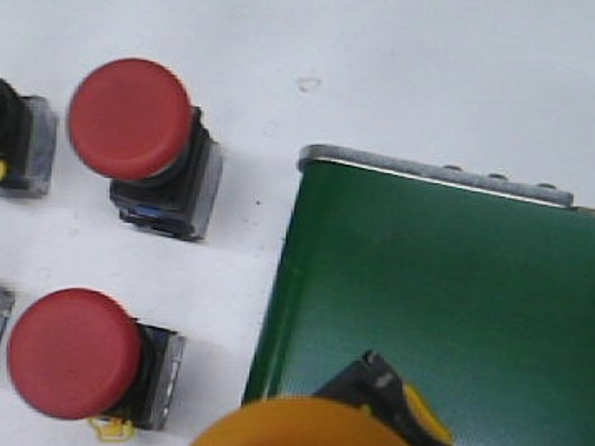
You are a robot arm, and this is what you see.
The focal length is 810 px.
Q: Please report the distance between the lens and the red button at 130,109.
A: roughly 24.4cm
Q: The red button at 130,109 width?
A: roughly 3.7cm
